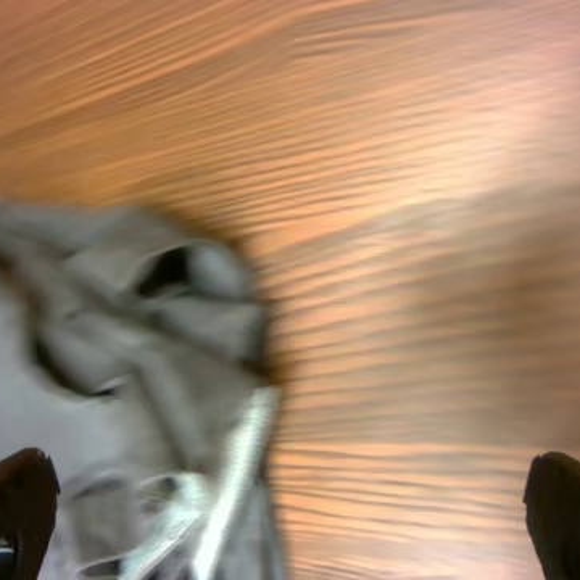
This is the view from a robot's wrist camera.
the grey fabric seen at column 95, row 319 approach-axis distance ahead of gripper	18.3 cm
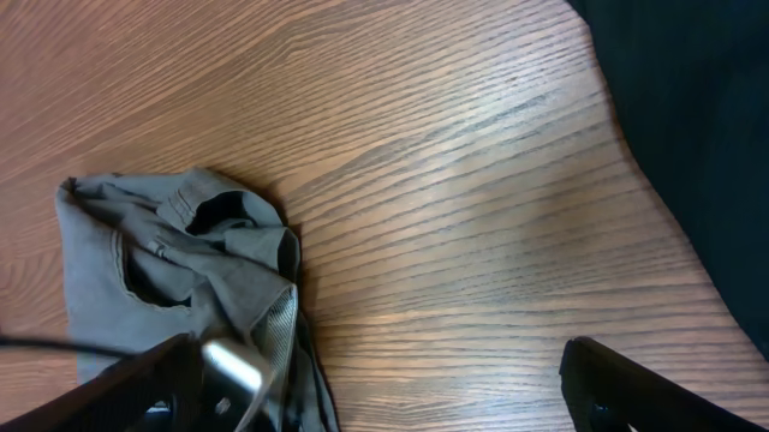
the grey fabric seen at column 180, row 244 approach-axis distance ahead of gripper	19.2 cm
